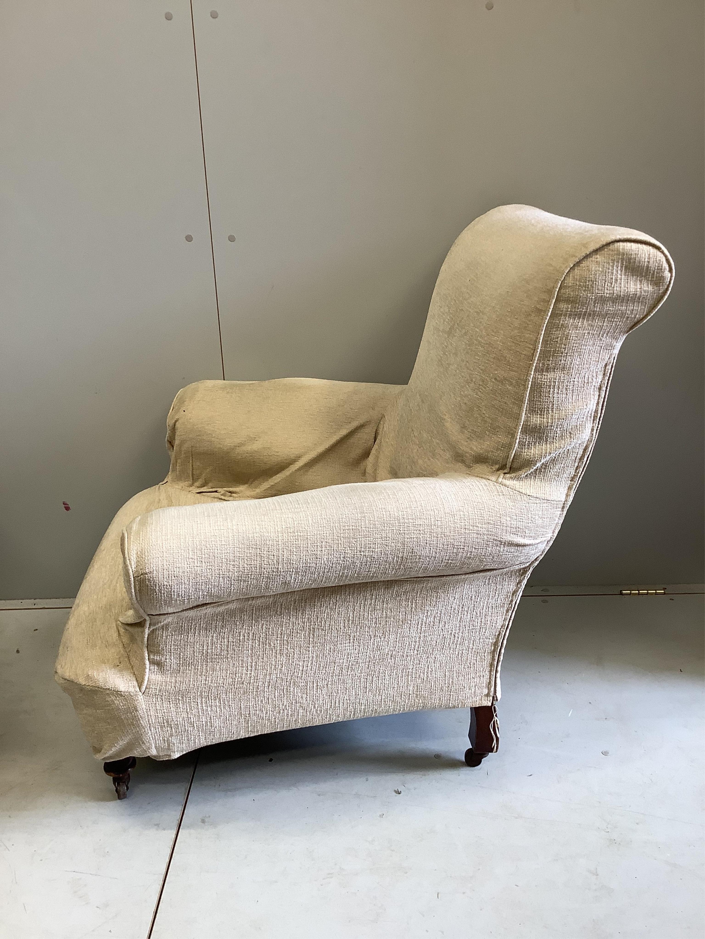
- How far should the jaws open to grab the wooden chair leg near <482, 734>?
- 5cm
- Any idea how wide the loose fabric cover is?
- 61cm
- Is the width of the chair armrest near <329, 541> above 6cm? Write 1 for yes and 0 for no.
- 1
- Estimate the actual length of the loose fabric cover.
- 114cm
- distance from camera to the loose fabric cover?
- 132cm
